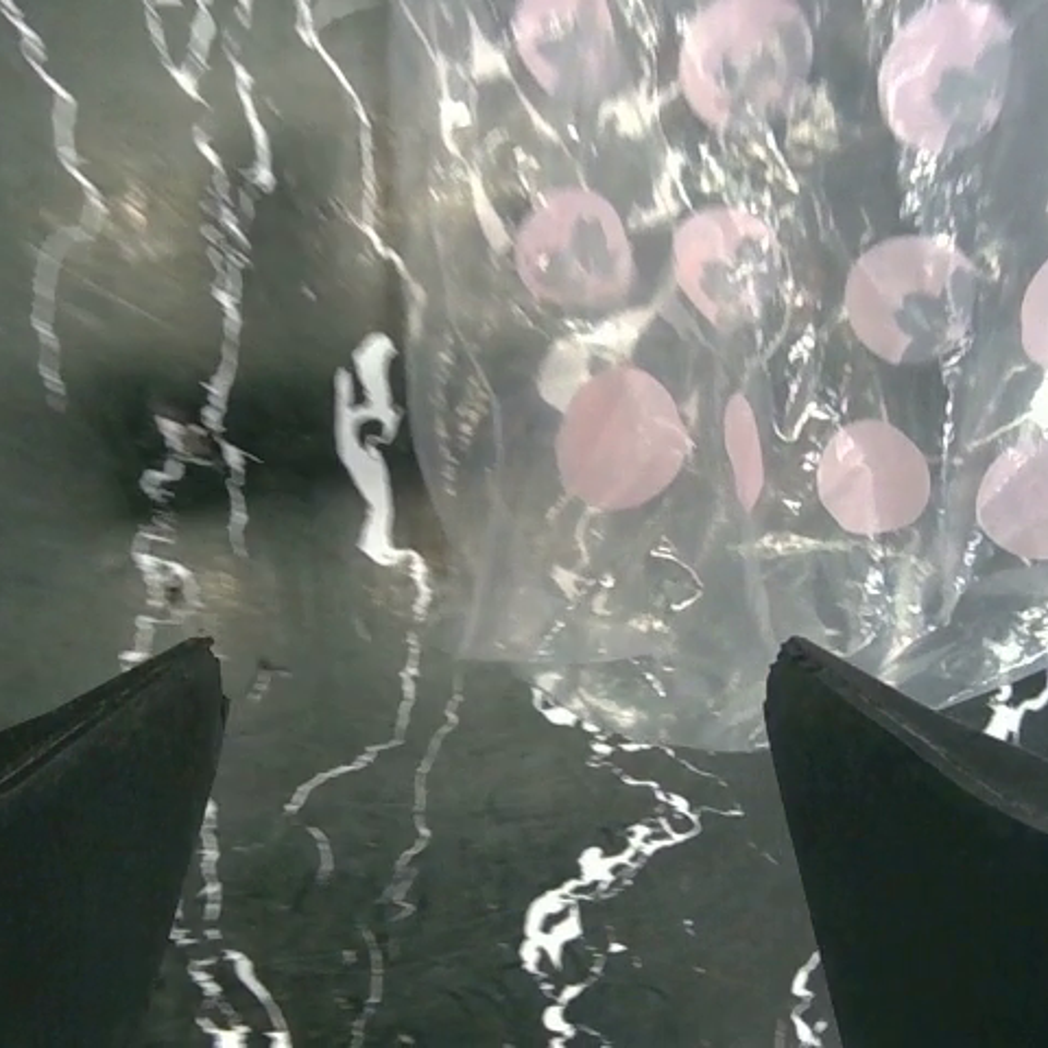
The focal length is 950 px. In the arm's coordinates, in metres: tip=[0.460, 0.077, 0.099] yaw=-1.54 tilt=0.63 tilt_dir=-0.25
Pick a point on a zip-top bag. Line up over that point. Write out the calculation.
Zip-top bag: at (931, 328)
Where the gripper would land: (426, 528)
Error right in the picture ≈ 0.127 m
Error up in the picture ≈ 0.043 m
Picture right, in the arm's axes = (cos(yaw), sin(yaw)) = (cos(-1.54), sin(-1.54)) = (0.031, -1.000)
Picture up, in the arm's axes = (-sin(yaw), cos(yaw)) = (1.000, 0.031)
Move = error right × picture right + error up × picture up = 0.127 × (0.031, -1.000) + 0.043 × (1.000, 0.031) = (0.047, -0.126) m
Target = tip + move = (0.460, 0.077) + (0.047, -0.126) = (0.507, -0.049) m
Length of the move = √(0.047² + (-0.126)²) = 0.134 m
Lined up before the move (within 0.02 m)? 0.134 ≥ 0.02, so no
